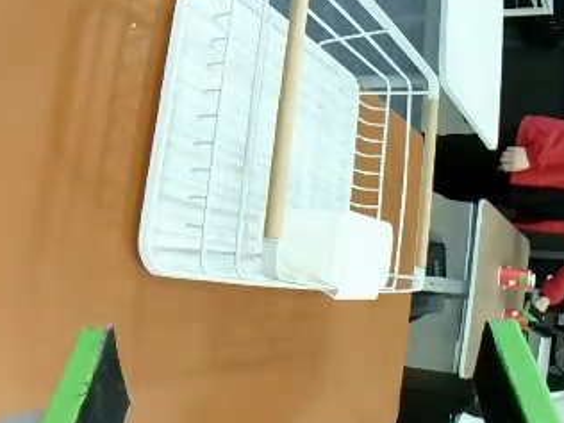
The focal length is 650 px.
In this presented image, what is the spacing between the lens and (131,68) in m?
0.551

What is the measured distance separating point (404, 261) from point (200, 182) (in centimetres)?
66.0

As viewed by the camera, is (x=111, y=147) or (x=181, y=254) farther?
(x=181, y=254)

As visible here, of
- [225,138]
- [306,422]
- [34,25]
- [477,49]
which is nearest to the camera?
[34,25]

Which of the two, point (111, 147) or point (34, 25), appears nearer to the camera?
point (34, 25)

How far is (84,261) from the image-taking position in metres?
0.516

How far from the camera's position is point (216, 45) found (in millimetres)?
653

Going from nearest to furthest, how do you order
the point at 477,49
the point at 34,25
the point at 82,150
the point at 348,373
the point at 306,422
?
1. the point at 34,25
2. the point at 82,150
3. the point at 306,422
4. the point at 348,373
5. the point at 477,49

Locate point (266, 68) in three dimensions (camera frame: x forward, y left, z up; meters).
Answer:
(0.728, 0.018, 0.163)

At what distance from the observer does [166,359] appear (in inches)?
24.18

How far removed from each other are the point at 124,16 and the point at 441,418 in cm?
187.6

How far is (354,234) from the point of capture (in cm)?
60.8

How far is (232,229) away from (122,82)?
22.2cm

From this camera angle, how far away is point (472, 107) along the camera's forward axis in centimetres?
148.9

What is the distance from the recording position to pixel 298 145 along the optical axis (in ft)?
2.627

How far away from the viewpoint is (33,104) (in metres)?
0.459

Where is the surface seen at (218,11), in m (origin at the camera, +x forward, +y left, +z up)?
(0.647, 0.066, 0.207)

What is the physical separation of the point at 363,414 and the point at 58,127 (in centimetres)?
78.9

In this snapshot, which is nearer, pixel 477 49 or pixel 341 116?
pixel 341 116

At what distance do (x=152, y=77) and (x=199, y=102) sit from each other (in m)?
0.071

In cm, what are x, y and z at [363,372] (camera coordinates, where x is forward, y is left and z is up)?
(106.5, -13.6, -27.2)

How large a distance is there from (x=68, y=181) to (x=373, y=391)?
78.0 centimetres

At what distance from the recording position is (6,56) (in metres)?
0.433
